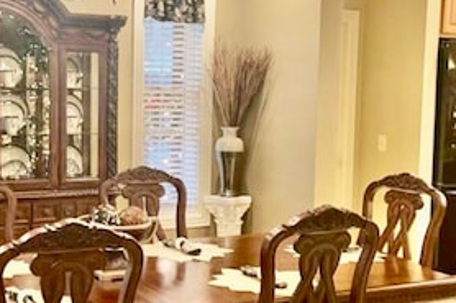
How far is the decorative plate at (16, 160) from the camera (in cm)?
470.3
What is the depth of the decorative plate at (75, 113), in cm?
484.4
